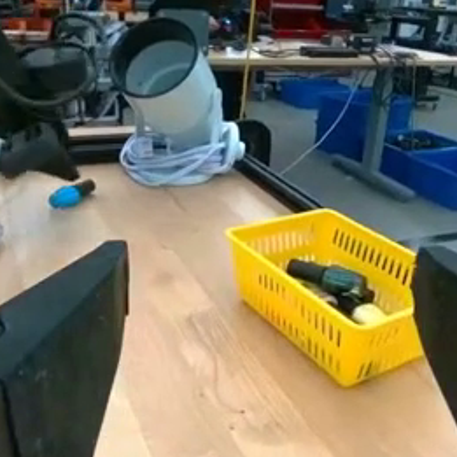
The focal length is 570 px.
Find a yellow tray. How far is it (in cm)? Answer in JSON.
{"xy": [358, 351], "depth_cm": 34.4}
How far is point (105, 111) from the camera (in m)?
2.324
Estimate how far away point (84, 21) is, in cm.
216.7
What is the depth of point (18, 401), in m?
0.061
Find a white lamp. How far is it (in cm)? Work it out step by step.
Position in the image: (182, 147)
Edges: (128, 33), (196, 182)
Span in the image = √((196 - 128)² + (182 - 33)²) = 164 px
True span ≈ 19.7 cm
Depth = focal length × true span / span in the image = 570 × 19.7 / 164 = 68.5 cm
